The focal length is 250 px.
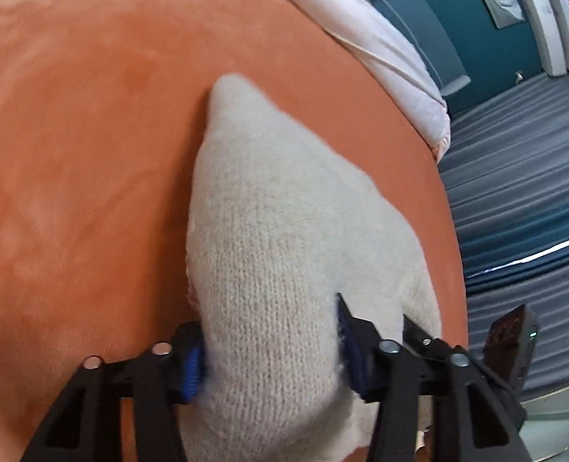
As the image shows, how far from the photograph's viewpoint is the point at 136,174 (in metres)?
0.135

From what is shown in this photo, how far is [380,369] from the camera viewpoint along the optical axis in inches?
2.80

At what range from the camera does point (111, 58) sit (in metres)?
0.133

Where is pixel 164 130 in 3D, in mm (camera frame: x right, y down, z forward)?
(-86, -73, 157)

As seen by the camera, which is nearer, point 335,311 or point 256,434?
point 256,434

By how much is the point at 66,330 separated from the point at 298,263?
12.0 centimetres

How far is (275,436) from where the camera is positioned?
0.223ft

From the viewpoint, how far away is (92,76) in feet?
0.393

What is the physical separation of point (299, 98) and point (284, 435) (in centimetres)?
35.3

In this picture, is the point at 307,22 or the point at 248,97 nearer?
the point at 248,97

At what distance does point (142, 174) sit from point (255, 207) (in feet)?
0.274

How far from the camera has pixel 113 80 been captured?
13.2 cm

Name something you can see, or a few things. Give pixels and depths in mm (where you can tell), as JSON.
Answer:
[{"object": "orange plush blanket", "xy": [71, 153], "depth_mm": 105}, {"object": "grey-blue striped carpet", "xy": [528, 165]}, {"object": "teal wall", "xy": [475, 31]}, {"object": "cream knitted garment", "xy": [275, 230], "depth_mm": 108}, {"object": "pale pink quilt", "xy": [389, 51], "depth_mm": 774}]

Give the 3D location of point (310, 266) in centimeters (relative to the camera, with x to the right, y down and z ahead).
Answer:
(1.1, 1.5, 10.5)

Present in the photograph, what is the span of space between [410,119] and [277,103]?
1147mm

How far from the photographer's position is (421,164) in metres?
0.875

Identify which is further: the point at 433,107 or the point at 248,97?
the point at 433,107

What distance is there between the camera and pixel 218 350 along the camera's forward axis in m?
0.083
